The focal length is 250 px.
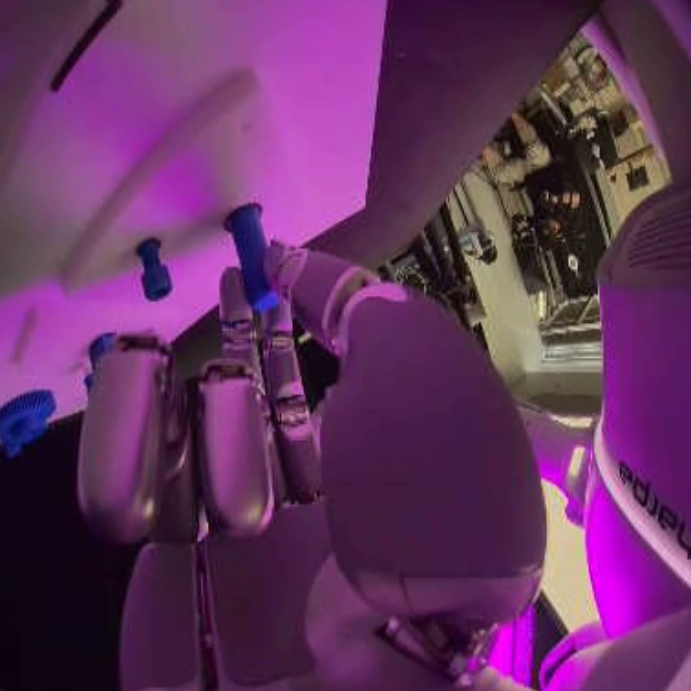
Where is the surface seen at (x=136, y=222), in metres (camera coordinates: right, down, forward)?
(-0.082, -0.041, 0.071)

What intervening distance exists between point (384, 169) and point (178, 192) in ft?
0.499

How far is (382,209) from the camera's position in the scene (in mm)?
257

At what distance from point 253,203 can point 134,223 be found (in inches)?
2.38

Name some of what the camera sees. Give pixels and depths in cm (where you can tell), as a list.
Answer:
- peg (249, 256): 11.6 cm
- board (227, 28)

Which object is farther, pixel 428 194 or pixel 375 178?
pixel 428 194

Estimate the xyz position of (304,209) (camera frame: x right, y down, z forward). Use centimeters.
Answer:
(-2.8, -7.7, 16.2)

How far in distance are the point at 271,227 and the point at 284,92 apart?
0.286 ft

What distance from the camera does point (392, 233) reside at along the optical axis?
0.374m

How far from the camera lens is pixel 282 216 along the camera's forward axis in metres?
0.152

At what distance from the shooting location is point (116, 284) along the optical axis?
3.53 inches

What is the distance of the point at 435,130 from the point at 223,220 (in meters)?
0.157

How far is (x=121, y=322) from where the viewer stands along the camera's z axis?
0.391ft

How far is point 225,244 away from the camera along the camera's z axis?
0.442ft

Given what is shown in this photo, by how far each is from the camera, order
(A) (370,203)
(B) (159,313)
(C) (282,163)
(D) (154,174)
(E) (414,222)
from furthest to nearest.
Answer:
1. (E) (414,222)
2. (A) (370,203)
3. (B) (159,313)
4. (C) (282,163)
5. (D) (154,174)

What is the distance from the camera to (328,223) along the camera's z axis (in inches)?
8.28

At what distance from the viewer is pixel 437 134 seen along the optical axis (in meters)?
0.158

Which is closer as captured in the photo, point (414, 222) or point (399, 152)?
point (399, 152)
